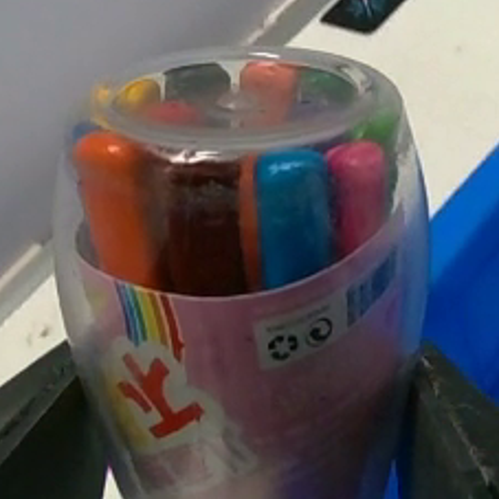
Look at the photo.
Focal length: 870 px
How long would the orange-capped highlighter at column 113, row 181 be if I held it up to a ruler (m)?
0.018 metres
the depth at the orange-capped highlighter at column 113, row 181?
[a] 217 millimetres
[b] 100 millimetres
[b]
